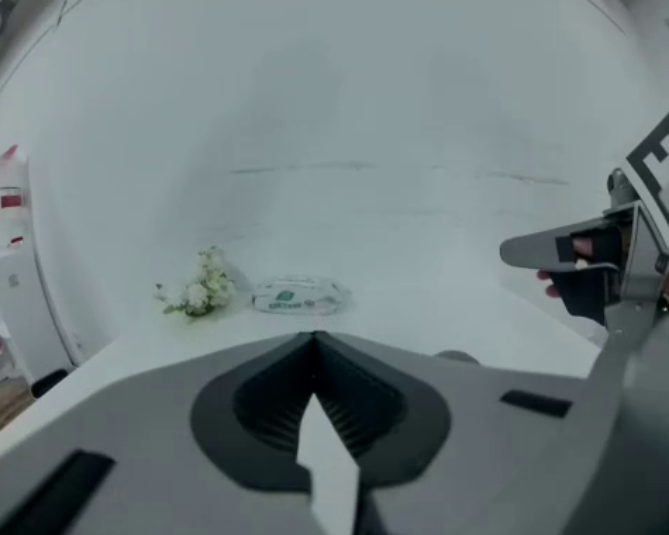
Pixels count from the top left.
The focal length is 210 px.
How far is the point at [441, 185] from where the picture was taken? approx. 0.456 meters
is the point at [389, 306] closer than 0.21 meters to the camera no
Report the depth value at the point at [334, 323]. approx. 0.425 meters
